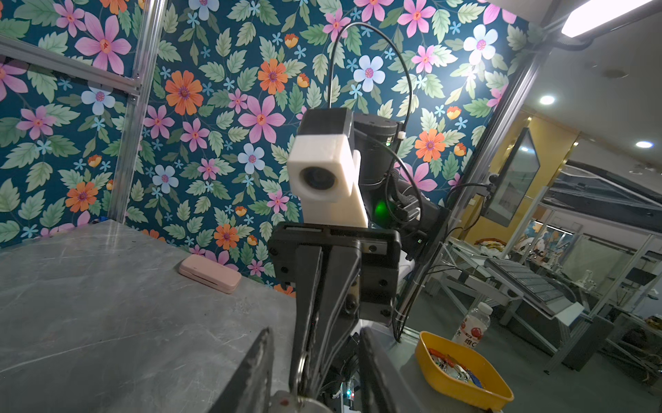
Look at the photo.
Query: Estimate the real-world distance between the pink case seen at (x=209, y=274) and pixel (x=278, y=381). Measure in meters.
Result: 0.325
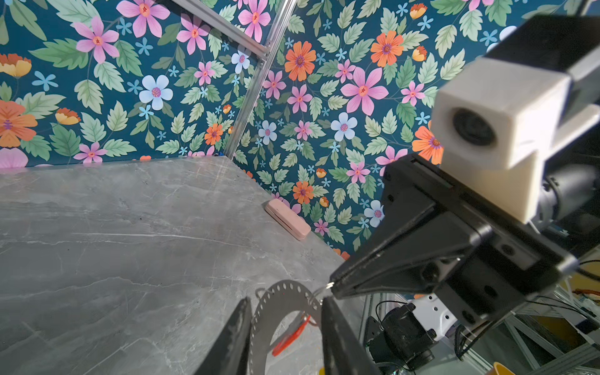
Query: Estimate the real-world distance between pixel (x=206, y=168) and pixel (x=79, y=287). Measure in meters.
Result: 0.467
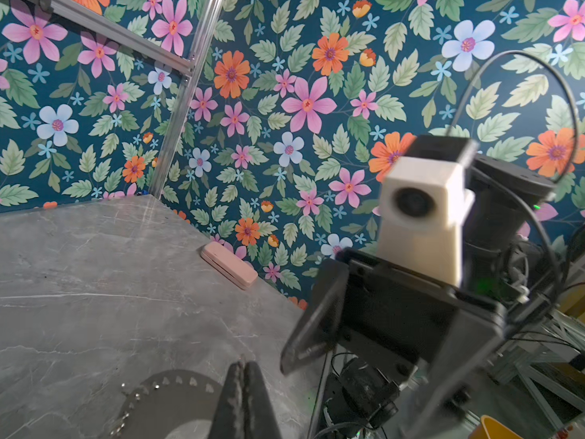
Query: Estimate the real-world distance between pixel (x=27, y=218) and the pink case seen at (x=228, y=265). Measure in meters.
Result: 0.463
